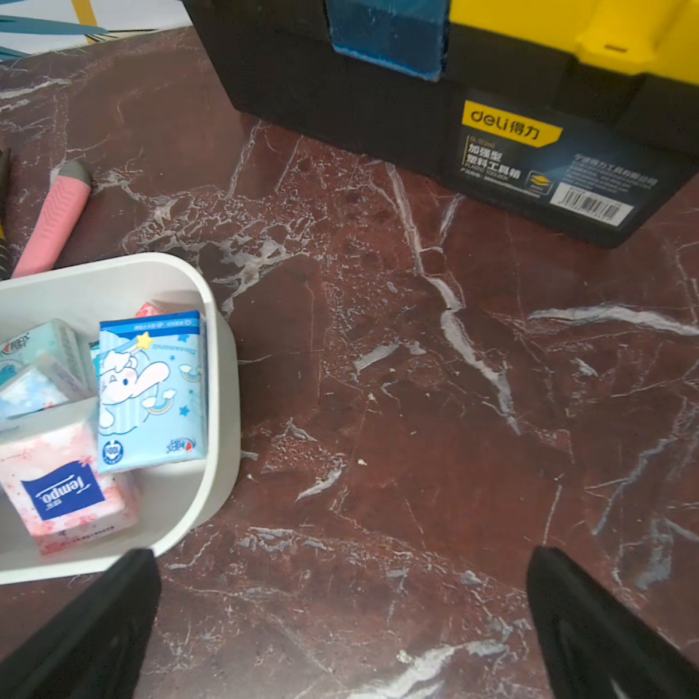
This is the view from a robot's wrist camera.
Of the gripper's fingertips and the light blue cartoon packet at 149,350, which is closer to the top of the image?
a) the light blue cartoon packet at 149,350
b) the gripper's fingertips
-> a
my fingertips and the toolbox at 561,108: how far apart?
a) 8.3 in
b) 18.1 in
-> a
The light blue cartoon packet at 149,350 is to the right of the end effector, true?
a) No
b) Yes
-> a
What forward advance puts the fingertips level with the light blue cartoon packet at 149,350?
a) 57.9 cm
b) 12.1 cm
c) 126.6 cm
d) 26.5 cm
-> b
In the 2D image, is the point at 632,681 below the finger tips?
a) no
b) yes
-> b
